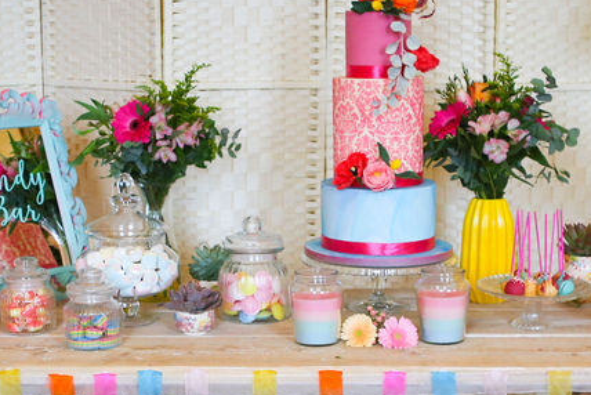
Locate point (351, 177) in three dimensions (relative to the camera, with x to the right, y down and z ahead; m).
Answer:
(0.13, -0.05, 2.74)

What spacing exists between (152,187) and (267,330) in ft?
1.70

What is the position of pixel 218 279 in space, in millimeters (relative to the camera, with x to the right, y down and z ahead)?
(-194, 209, 2972)

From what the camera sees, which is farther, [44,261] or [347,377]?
[44,261]

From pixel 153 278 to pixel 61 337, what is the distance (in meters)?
0.27

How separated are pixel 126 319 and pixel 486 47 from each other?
133 cm

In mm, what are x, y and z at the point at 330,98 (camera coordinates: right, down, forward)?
(102, -286, 3464)

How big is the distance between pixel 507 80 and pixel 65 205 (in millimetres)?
1157

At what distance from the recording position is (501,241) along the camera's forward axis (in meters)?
2.93

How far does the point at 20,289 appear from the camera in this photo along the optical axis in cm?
272

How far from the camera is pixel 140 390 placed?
248cm

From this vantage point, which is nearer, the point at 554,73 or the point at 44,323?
the point at 44,323

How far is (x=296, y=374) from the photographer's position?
2.48m

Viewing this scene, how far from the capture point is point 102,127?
3.14 meters

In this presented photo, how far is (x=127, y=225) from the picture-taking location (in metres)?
2.85

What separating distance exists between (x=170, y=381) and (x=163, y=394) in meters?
0.04

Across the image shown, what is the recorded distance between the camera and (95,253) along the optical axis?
9.27 feet

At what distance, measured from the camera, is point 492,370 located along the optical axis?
2.47 metres

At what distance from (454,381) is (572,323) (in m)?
0.50

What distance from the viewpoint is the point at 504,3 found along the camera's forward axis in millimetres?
3427
